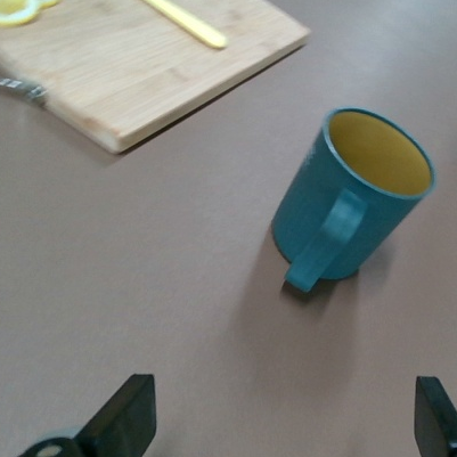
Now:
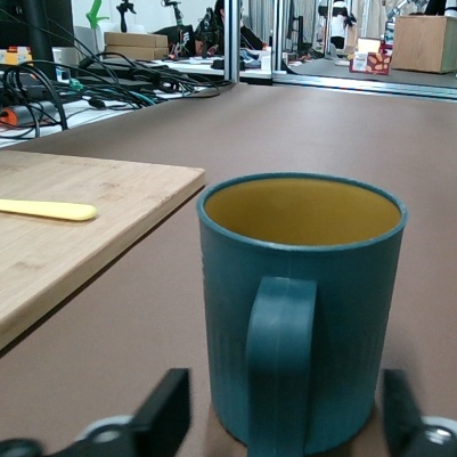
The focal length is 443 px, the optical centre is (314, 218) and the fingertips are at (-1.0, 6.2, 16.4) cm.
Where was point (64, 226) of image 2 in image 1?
[201, 46]
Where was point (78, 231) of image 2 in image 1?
[210, 56]
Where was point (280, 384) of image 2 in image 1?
[329, 244]
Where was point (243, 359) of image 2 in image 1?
[315, 224]
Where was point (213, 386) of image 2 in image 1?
[277, 222]
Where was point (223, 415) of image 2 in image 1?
[280, 242]
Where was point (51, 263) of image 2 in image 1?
[193, 80]
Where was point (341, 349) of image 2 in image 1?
[361, 238]
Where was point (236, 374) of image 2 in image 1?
[300, 226]
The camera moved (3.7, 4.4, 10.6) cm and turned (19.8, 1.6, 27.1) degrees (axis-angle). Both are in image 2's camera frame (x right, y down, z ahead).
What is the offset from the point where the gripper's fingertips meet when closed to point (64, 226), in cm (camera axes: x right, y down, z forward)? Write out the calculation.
Match in image 1: (201, 46)
Lens distortion: small
With the camera's turn undone = (201, 46) rotated by (-19.8, -1.6, -27.1) degrees = (165, 270)
Disparity in x = 165 − 64 = 101 px
Pixels from centre = 165 − 314 = -149 px
Depth = (focal length × move right − pixels from centre × move ahead) / disparity = (443 × 3.7 − (-149) × 10.6) / 101 = (1639.1 − (-1579.4)) / 101 = 3218.5 / 101 = 31.9 cm
Right of the camera ≈ -18.2 cm
Down from the camera ≈ 0.5 cm
Offset = (right, down, depth) − fingertips = (-18.2, 0.5, 31.9) − (-1.0, 6.2, 16.4) = (-17.2, -5.7, 15.5) cm
Between the fingers? no
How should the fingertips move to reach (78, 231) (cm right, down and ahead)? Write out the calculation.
Match in image 1: (210, 56)
Lens distortion: small
With the camera's turn undone = (210, 56) rotated by (-19.8, -1.6, -27.1) degrees = (176, 274)
Disparity in x = 176 − 78 = 98 px
Pixels from centre = 176 − 314 = -138 px
Depth = (focal length × move right − pixels from centre × move ahead) / disparity = (443 × 3.7 − (-138) × 10.6) / 98 = (1639.1 − (-1462.8)) / 98 = 3101.9 / 98 = 31.7 cm
Right of the camera ≈ -17.1 cm
Down from the camera ≈ 0.9 cm
Offset = (right, down, depth) − fingertips = (-17.1, 0.9, 31.7) − (-1.0, 6.2, 16.4) = (-16.1, -5.3, 15.3) cm
Between the fingers? no
